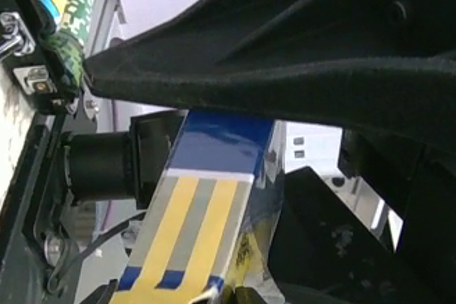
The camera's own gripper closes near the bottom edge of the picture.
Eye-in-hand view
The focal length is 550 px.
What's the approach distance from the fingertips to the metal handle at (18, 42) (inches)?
9.6 inches
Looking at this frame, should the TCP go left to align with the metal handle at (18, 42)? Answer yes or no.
yes
